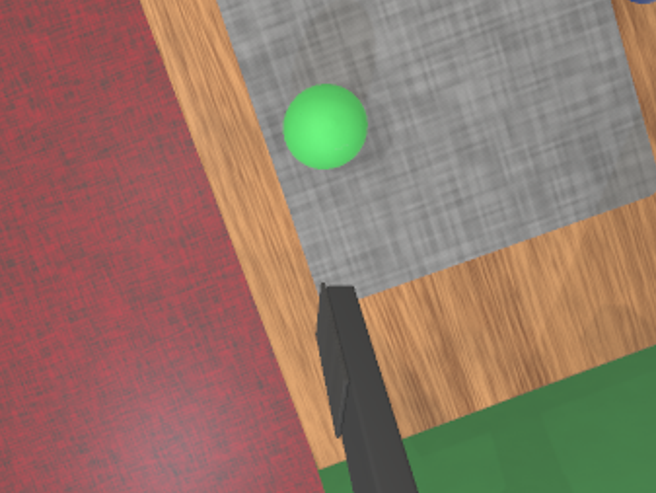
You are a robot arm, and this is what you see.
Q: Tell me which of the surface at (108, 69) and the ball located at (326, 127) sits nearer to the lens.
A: ball located at (326, 127)
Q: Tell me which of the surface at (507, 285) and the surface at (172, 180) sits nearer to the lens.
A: surface at (507, 285)
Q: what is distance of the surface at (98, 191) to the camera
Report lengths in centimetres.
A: 104.5
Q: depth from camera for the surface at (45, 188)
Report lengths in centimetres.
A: 102.6
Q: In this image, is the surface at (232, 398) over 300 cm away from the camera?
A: nope
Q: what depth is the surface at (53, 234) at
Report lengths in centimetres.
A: 103.7
